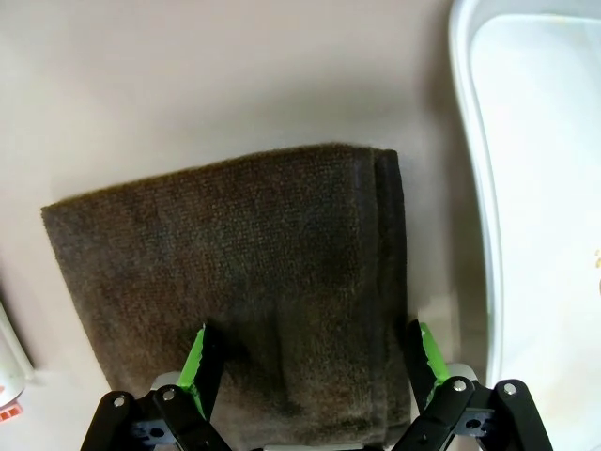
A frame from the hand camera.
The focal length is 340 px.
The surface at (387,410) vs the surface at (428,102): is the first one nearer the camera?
No.
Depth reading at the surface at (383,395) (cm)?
~14.4 centimetres.
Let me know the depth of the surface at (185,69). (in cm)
~12.9 centimetres.
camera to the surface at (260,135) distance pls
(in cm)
~13.4 centimetres.
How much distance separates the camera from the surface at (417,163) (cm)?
~13.2 centimetres.
